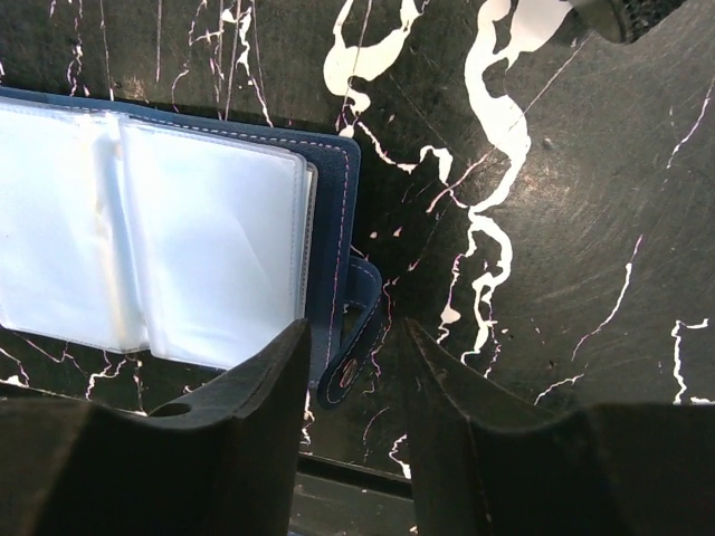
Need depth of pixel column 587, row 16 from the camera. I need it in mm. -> About 105 mm.
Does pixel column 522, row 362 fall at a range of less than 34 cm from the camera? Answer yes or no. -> Yes.
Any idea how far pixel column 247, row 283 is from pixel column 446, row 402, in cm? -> About 9.6 cm.
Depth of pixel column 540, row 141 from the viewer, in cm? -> About 12.9 cm.
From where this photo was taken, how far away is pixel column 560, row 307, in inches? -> About 6.2 in.
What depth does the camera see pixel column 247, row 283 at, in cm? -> About 15.5 cm.
